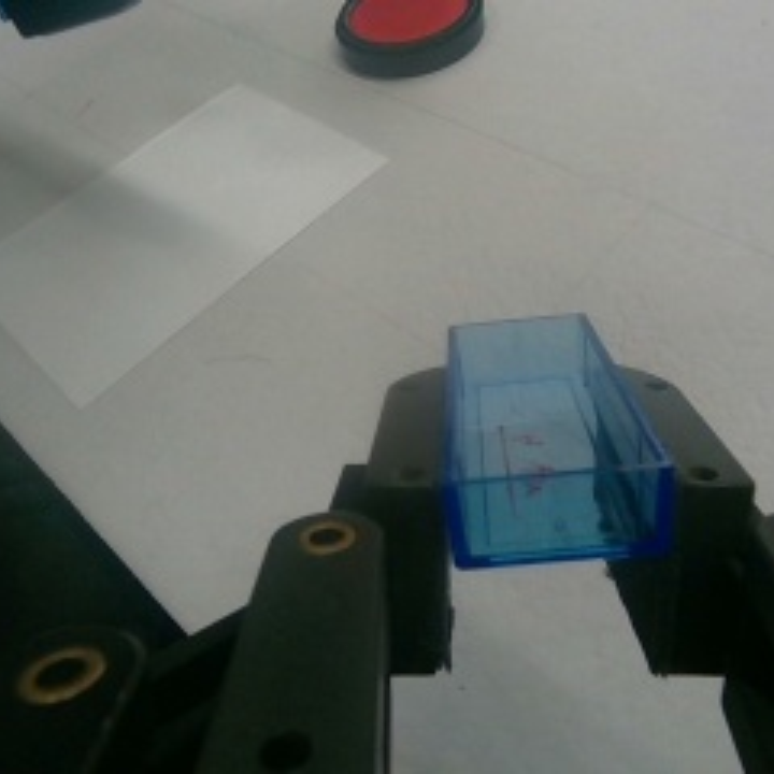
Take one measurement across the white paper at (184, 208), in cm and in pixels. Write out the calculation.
Actual size: about 14.6 cm
Endpoints: (20, 340), (302, 115)
Size in pixels = sqrt((302 - 20)^2 + (340 - 115)^2) = 361 px
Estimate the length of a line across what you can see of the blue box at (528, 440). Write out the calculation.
Actual size: about 2.4 cm
Endpoints: (449, 446), (652, 432)
Size in pixels = sqrt((652 - 449)^2 + (446 - 432)^2) = 203 px
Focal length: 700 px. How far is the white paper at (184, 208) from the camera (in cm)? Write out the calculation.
Distance from the camera = focal length * actual size / size in pixels = 700 * 14.6 / 361 = 28.3 cm
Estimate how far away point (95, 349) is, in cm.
24.8
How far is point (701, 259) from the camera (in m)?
0.23
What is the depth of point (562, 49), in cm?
30.6
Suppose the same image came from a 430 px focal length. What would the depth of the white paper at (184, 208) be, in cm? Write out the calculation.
Distance from the camera = focal length * actual size / size in pixels = 430 * 14.6 / 361 = 17.4 cm
